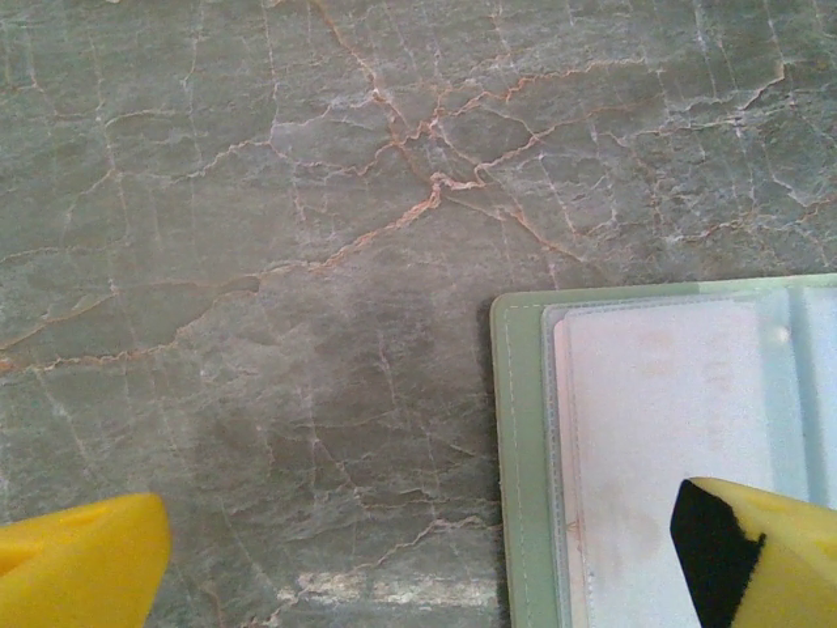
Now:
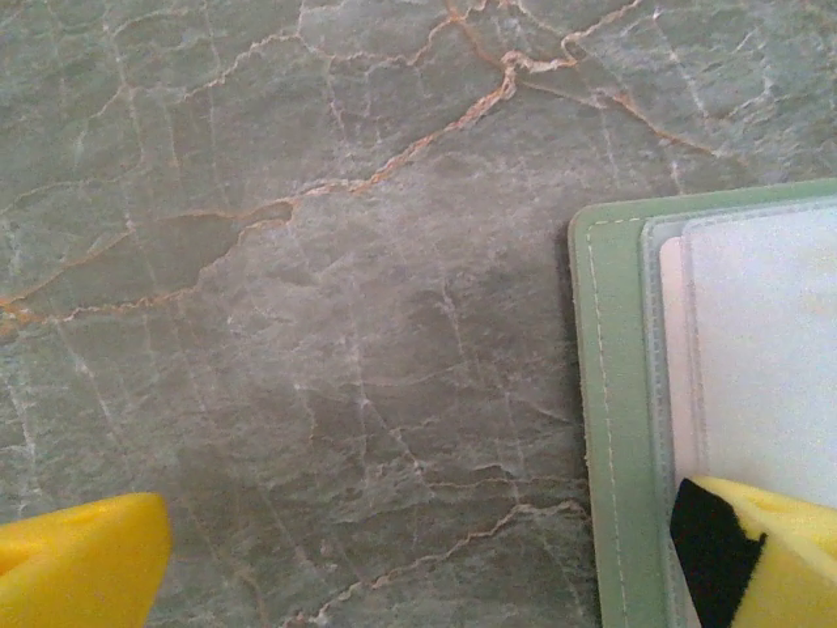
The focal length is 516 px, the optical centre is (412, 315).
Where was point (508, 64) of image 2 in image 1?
[435, 182]
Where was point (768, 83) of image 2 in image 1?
[614, 212]
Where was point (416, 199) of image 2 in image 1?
[361, 280]
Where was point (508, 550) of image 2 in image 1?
[426, 556]
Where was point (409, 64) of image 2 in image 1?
[359, 175]
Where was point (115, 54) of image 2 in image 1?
[106, 142]
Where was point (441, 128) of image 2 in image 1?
[382, 226]
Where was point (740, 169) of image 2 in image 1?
[596, 271]
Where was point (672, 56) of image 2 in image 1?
[552, 187]
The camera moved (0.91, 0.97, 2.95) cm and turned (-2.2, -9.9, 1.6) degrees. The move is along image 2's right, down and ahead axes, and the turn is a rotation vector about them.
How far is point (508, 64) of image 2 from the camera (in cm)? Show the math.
Match in image 1: (435, 182)
Lens distortion: small
Without the rotation = (435, 182) rotated by (2.2, 9.9, -1.6) degrees = (523, 155)
Shift in y = 155 - 64 = 91 px
Pixels from centre = 155 - 315 = -160 px
Depth = (focal length · move down - pixels from centre · move ahead) / shift = (516 · 0.97 - (-160) · 2.95) / 91 = (500.52 - (-472)) / 91 = 972.52 / 91 = 10.7 cm
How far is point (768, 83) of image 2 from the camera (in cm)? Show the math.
Match in image 1: (614, 212)
Lens distortion: small
Without the rotation = (614, 212) rotated by (2.2, 9.9, -1.6) degrees = (724, 173)
Shift in y = 173 - 83 = 90 px
Pixels from centre = 173 - 315 = -142 px
Depth = (focal length · move down - pixels from centre · move ahead) / shift = (516 · 0.97 - (-142) · 2.95) / 90 = (500.52 - (-418.9)) / 90 = 919.42 / 90 = 10.2 cm
